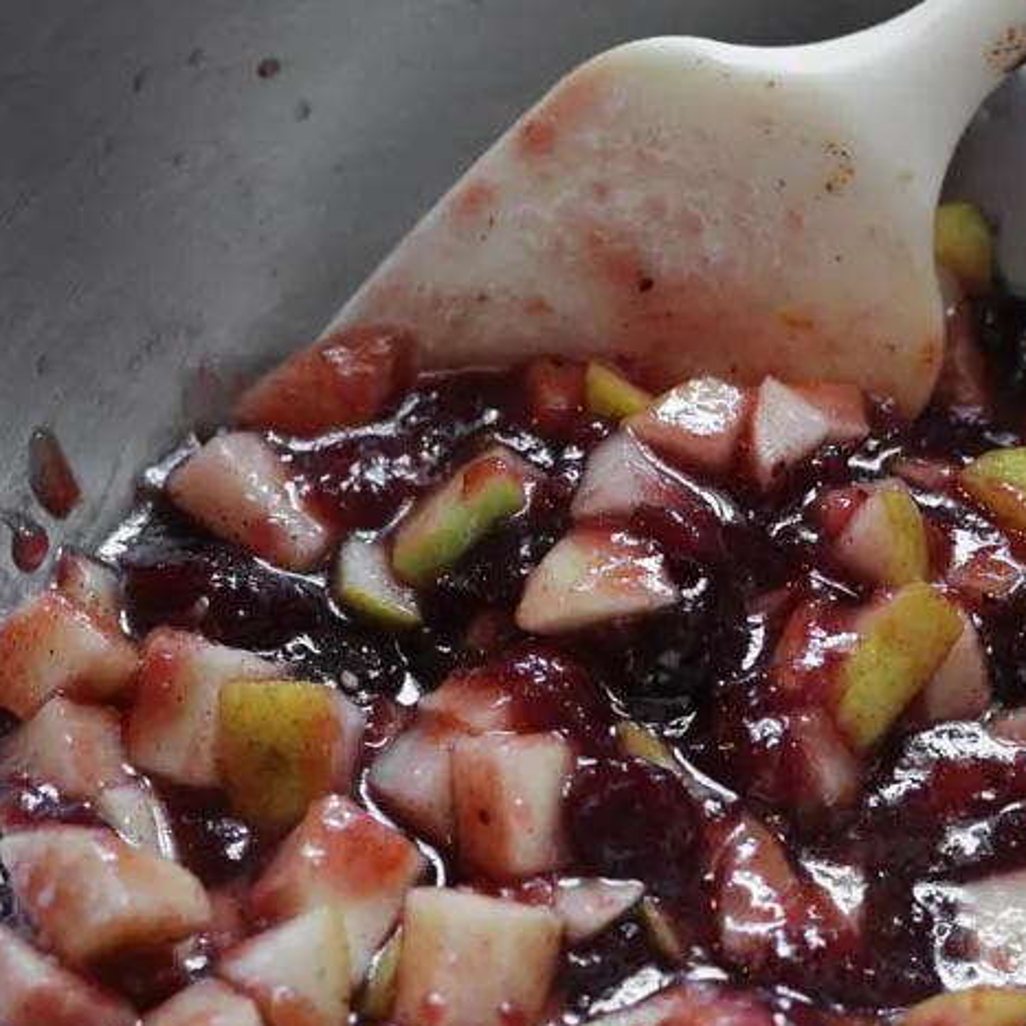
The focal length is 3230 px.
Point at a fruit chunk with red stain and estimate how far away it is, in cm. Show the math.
Pixel: (99, 893)
Edge pixels: (3, 866), (207, 923)
Apparent size = sqrt((207 - 3)^2 + (923 - 866)^2) = 212 px
Real size ≈ 2.1 cm
Depth = focal length * real size / apparent size = 3230 * 2.1 / 212 = 32.0 cm
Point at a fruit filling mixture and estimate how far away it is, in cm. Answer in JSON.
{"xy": [824, 827], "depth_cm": 33.7}
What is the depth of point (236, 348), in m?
0.38
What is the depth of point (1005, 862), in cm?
33.6
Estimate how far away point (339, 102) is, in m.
0.38
